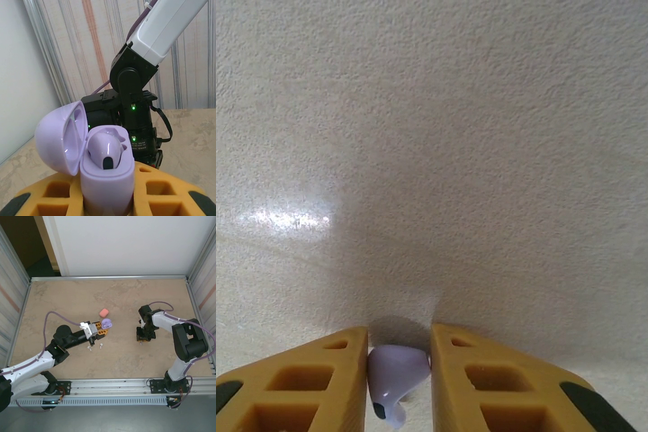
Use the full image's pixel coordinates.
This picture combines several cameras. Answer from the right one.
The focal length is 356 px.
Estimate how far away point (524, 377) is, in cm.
6.7
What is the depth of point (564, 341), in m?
0.085
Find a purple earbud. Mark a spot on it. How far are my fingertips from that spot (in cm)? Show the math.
Where the fingertips would meet: pixel (400, 341), depth ~ 9.4 cm
Purple earbud: pixel (395, 371), depth ~ 8.7 cm
Ahead = object depth - fingertip depth = 8.7 - 9.4 = -0.7 cm
Right of the fingertips ~ -0.1 cm
Down from the fingertips ~ 0.5 cm
Straight-line distance = sqrt(ahead**2 + right**2 + down**2) = sqrt((-0.7)**2 + (-0.1)**2 + 0.5**2) = 0.9 cm
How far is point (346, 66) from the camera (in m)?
0.063
